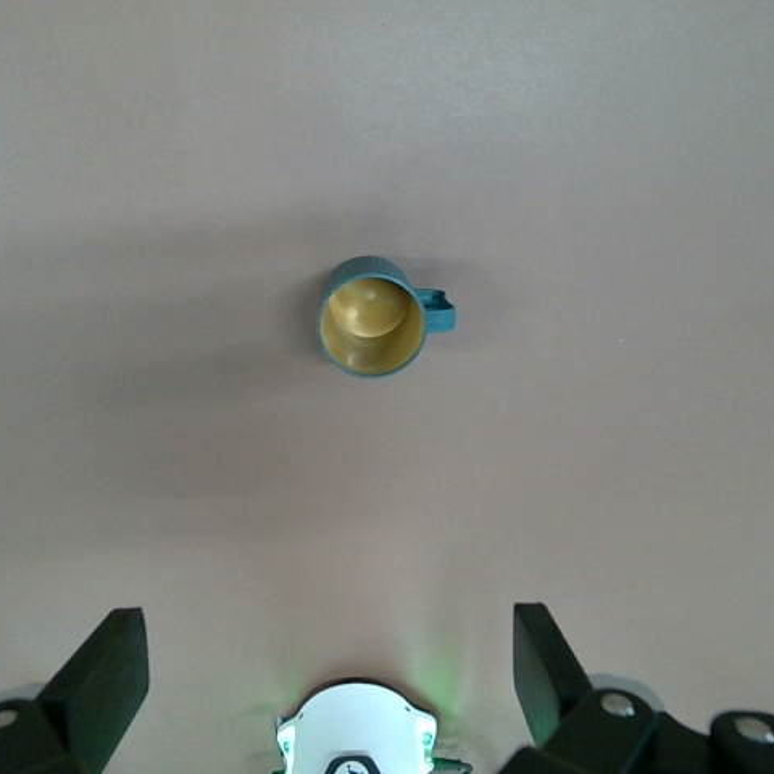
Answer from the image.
Which side would I find the cup at 376,318 on relative to my fingers, left or right?
=> right
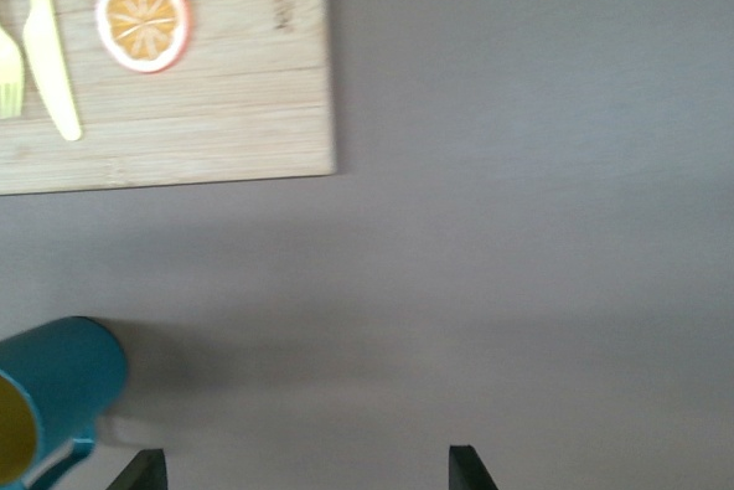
Which side would I find the cup at 27,396 on relative to my fingers, left or right?
=> left
